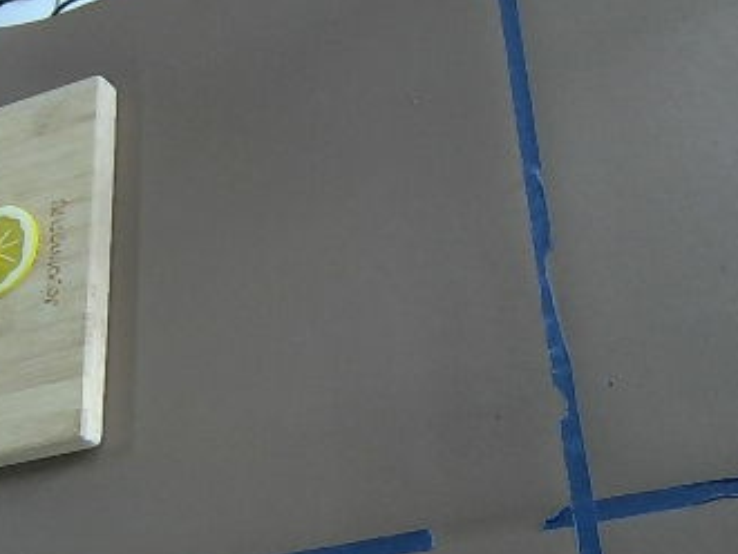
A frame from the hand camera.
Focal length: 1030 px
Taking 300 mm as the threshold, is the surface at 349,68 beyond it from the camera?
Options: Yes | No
Yes

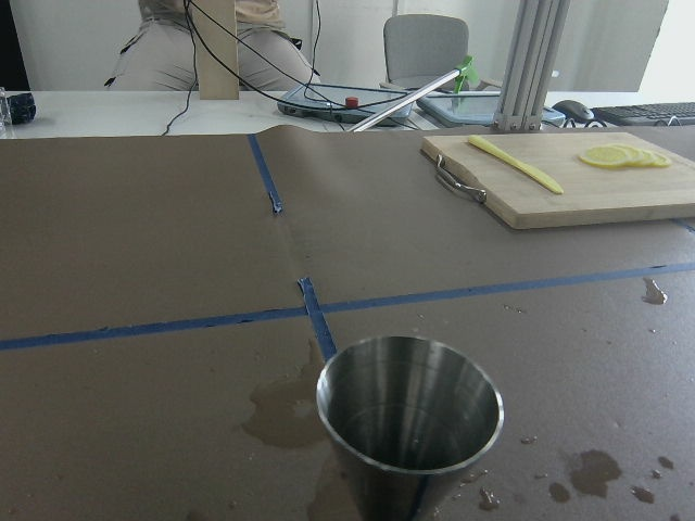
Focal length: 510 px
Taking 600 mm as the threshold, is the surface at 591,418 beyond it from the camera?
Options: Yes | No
No

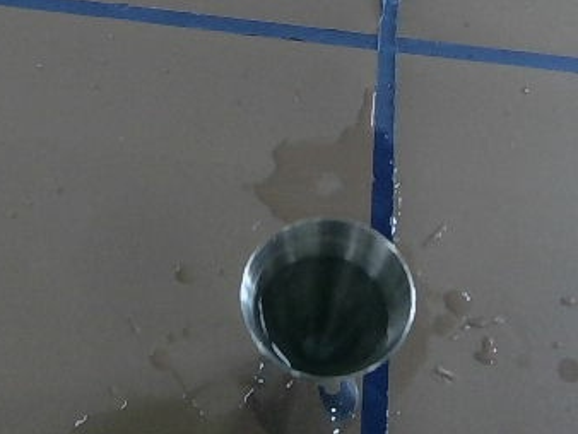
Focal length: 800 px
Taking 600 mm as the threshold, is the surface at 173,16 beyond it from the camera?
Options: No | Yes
No

